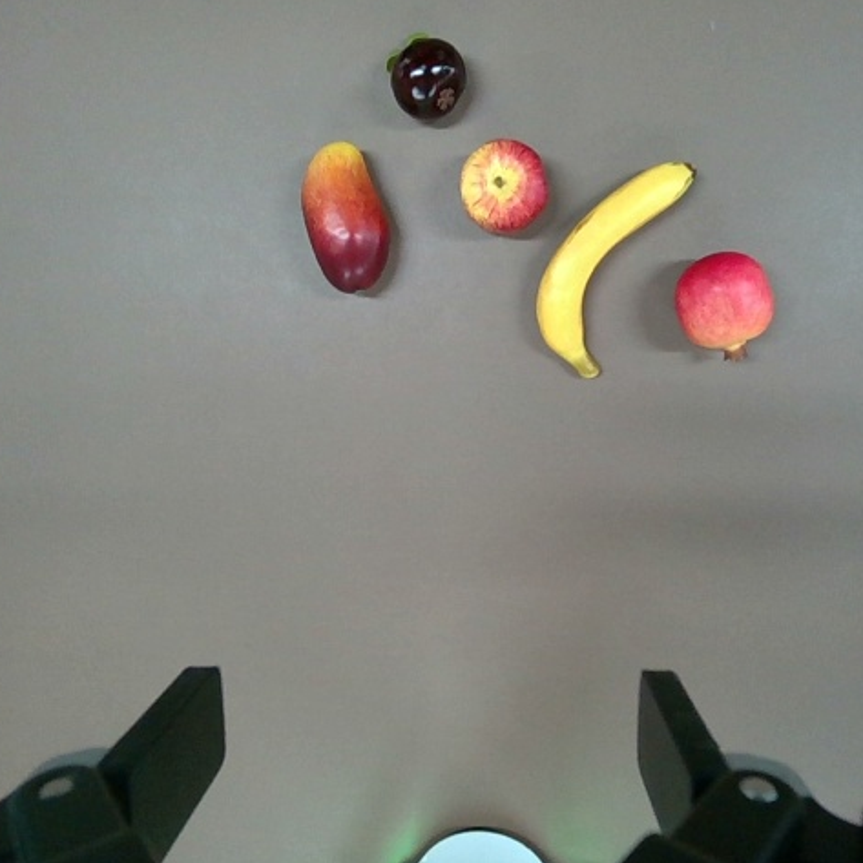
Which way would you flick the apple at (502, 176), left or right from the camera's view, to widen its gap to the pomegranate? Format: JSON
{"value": "left"}
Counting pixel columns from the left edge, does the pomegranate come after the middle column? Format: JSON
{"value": "yes"}
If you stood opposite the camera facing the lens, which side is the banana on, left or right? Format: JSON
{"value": "left"}
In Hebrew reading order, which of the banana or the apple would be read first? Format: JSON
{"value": "the banana"}
